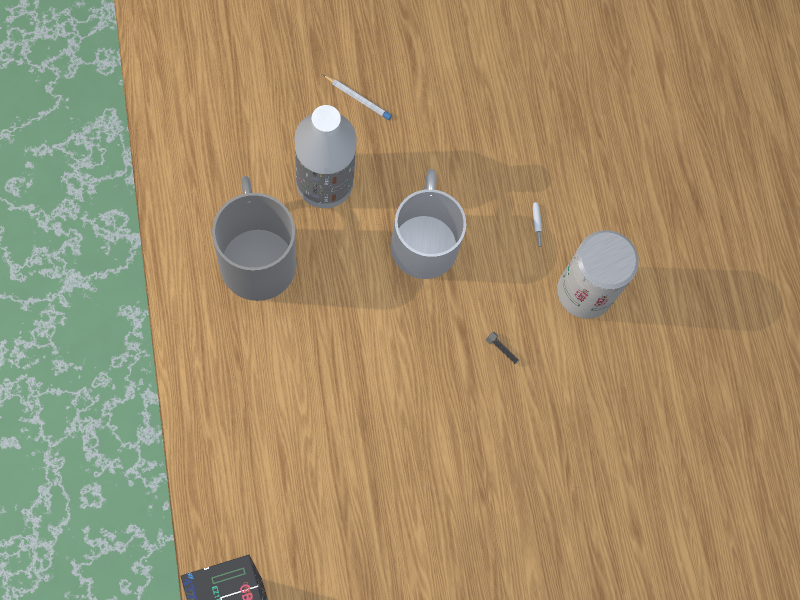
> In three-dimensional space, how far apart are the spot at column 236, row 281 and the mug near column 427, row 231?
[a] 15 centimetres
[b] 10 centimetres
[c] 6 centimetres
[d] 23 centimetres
d
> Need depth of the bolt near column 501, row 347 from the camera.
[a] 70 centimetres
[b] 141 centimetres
b
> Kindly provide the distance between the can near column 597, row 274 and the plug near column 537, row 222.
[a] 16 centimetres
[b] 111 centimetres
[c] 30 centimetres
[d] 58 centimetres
a
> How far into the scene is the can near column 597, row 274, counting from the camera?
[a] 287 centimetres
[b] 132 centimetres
b
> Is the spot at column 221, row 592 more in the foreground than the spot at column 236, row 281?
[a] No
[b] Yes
b
